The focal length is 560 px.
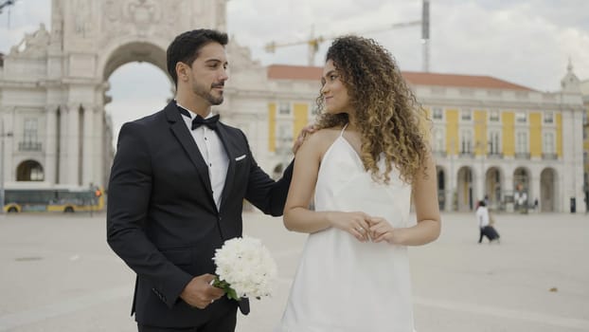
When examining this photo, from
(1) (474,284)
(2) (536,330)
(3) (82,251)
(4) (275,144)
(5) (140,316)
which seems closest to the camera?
(5) (140,316)

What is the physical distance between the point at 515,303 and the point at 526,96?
47.9 metres

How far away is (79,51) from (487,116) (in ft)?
111

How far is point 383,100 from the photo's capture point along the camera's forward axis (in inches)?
91.9

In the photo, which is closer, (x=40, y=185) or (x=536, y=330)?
(x=536, y=330)

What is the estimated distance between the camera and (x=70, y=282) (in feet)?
28.0

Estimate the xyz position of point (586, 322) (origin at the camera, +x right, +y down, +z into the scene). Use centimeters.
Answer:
(303, 163, 582)

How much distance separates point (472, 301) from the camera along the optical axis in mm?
6973

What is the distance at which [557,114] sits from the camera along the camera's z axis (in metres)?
50.5

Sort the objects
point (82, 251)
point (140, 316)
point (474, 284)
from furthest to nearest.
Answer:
1. point (82, 251)
2. point (474, 284)
3. point (140, 316)

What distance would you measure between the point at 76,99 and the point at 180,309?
128 feet

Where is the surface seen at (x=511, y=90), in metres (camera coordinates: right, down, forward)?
(19.64, -6.80, 50.72)

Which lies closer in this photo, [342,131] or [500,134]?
[342,131]

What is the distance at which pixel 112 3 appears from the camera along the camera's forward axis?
40125mm

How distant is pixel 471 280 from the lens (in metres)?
8.73

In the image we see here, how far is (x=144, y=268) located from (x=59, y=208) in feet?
120

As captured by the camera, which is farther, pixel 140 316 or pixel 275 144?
pixel 275 144

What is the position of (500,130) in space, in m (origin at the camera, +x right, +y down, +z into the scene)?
(18.19, -3.14, 49.56)

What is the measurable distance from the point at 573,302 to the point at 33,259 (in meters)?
9.68

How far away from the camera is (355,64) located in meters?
2.35

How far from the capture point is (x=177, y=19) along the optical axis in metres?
40.8

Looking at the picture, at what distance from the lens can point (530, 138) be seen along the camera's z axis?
4984cm

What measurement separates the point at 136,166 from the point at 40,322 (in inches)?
175
